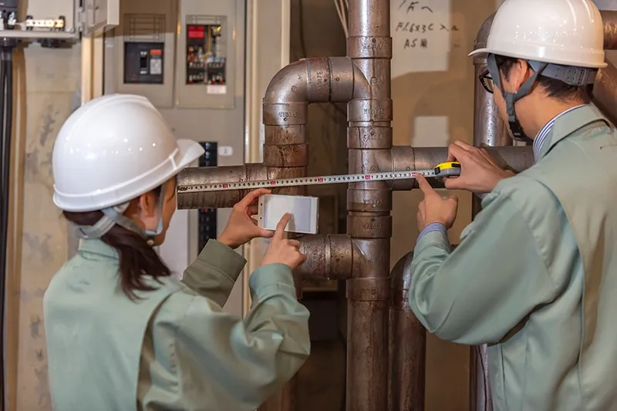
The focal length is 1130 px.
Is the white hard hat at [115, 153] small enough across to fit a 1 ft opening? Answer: yes
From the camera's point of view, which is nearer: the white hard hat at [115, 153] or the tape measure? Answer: white hard hat
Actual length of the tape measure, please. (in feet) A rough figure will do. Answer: 2
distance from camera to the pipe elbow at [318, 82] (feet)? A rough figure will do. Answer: 9
